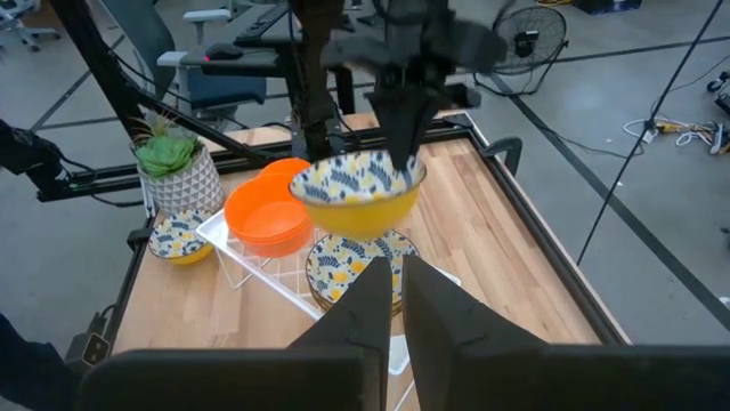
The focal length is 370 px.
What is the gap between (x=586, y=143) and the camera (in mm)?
2289

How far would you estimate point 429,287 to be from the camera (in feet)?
0.274

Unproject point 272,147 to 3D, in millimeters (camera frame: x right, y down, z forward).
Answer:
(-217, -146, 901)

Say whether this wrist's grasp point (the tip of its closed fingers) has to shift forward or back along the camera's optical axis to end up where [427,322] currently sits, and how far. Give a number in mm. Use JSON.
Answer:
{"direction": "back", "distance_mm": 29}

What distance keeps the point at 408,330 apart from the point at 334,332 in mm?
39

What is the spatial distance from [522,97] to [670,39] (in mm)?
1799

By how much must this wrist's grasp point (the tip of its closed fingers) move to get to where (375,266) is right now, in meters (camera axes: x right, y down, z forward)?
(-0.007, -0.004, -0.015)

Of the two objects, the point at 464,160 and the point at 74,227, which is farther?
the point at 74,227

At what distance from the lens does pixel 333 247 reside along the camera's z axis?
423 millimetres

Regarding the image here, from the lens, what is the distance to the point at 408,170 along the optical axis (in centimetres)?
37.0

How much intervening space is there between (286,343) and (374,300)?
0.528m

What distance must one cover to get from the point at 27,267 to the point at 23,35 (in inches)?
131.31

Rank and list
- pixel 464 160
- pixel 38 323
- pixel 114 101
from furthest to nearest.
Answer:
1. pixel 38 323
2. pixel 464 160
3. pixel 114 101

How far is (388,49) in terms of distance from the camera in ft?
0.989

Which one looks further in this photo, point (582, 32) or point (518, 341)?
point (582, 32)

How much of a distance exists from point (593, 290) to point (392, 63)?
0.485 m

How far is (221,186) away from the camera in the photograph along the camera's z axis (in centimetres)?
82.7

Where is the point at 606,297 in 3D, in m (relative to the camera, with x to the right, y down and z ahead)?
(1.025, 0.374, 1.535)

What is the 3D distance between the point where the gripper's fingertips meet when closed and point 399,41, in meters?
0.282

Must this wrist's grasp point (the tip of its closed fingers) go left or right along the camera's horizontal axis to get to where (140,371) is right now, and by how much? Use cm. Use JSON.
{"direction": "left", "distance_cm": 3.1}

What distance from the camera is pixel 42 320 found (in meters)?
1.594

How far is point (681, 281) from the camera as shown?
1.561 meters

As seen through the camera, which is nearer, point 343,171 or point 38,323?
point 343,171

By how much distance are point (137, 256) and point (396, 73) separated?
0.628m

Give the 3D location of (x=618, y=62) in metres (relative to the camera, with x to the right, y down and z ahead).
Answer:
(2.134, -1.205, 3.035)

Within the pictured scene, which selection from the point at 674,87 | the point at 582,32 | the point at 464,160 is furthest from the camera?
the point at 582,32

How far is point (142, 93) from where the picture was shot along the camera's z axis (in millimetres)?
718
